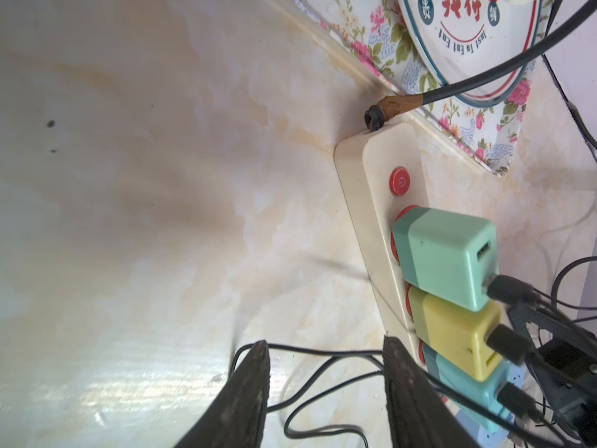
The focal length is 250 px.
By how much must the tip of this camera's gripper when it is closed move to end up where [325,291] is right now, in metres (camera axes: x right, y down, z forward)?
(0.009, -0.005, 0.073)

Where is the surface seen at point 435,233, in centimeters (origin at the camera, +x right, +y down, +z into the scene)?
(6.8, 0.4, 11.7)

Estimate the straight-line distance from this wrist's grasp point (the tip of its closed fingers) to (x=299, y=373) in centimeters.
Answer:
8.6

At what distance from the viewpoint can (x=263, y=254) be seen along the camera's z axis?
0.146 metres

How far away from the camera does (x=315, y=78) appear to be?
0.144m

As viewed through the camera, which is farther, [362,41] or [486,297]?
[362,41]

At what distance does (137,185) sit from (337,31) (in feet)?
0.433

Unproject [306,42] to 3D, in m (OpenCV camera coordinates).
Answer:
(0.005, -0.096, 0.139)

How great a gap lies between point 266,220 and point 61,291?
0.291ft

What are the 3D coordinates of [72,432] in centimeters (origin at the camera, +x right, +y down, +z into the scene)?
(-9.6, 8.4, 12.1)

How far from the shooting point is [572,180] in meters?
0.360

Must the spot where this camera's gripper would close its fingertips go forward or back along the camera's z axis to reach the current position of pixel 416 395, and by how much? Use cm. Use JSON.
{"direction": "back", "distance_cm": 3.1}

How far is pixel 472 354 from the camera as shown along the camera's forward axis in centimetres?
12.6

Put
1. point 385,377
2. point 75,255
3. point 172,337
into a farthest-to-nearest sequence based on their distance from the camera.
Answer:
point 172,337 > point 75,255 > point 385,377

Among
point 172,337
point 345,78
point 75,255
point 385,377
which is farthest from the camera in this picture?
point 345,78

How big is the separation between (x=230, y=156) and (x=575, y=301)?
2.227 ft

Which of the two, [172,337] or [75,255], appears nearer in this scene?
[75,255]

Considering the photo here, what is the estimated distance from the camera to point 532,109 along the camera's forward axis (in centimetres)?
26.9

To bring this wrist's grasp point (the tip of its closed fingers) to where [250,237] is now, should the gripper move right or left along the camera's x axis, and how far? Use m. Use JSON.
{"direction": "left", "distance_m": 0.035}

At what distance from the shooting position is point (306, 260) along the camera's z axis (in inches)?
6.27

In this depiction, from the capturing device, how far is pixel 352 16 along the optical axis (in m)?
0.145

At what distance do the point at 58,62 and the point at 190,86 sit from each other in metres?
0.044

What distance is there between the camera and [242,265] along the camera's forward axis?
0.142 m

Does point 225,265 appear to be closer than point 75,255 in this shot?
No

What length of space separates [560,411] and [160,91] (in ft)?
1.154

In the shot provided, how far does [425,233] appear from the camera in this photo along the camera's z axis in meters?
0.121

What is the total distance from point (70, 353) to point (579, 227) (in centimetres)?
66.7
